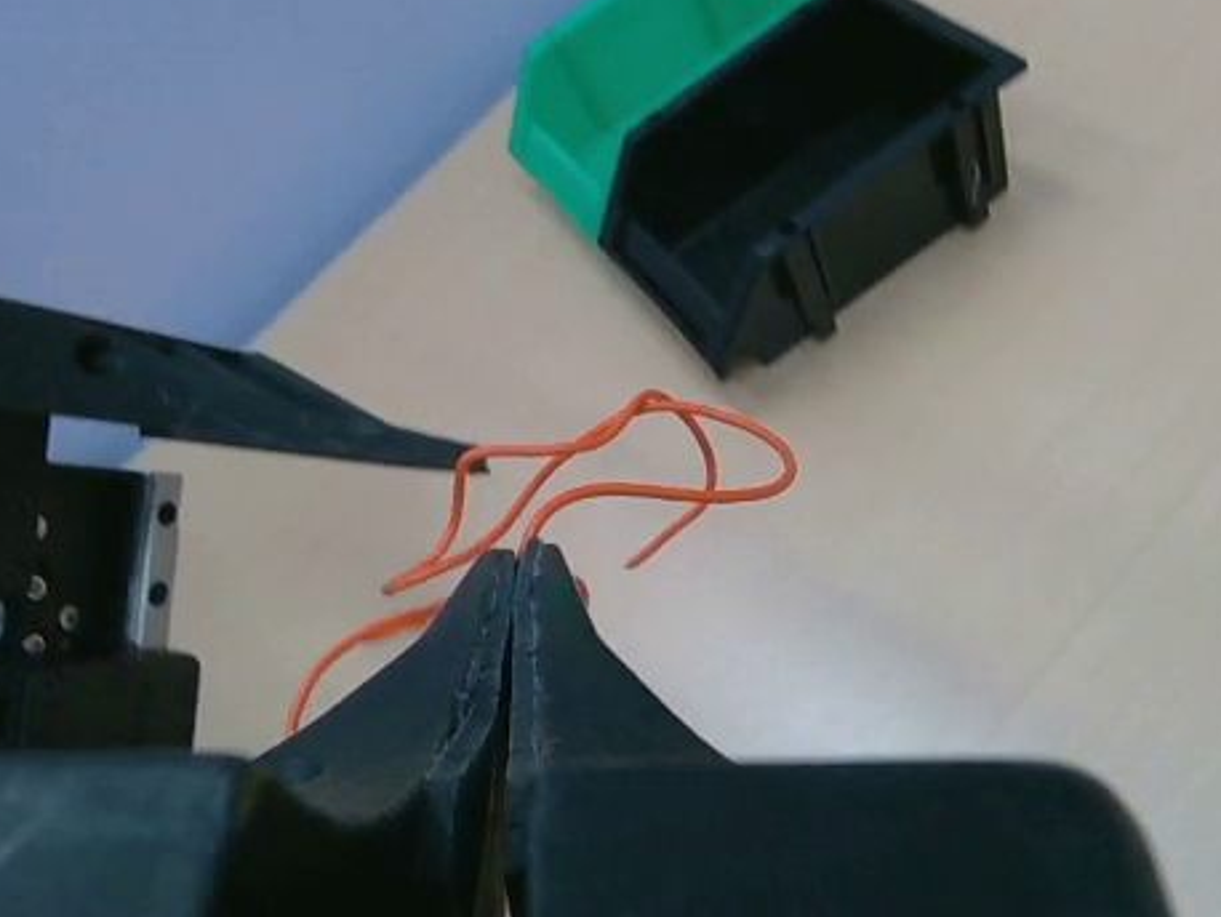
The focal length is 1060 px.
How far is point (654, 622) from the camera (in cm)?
45.2
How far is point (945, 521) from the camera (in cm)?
42.1
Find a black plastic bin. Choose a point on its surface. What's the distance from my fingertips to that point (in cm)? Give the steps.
Where the fingertips would meet: at (522, 570), depth ~ 14.9 cm
Black plastic bin: at (835, 145), depth ~ 55.0 cm
Ahead = object depth - fingertip depth = 55.0 - 14.9 = 40.1 cm
Right of the fingertips ~ 15.0 cm
Down from the fingertips ~ -17.0 cm
Total distance = sqrt(ahead**2 + right**2 + down**2) = sqrt(40.1**2 + 15.0**2 + (-17.0)**2) = 46.1 cm
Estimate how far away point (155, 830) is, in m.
0.033
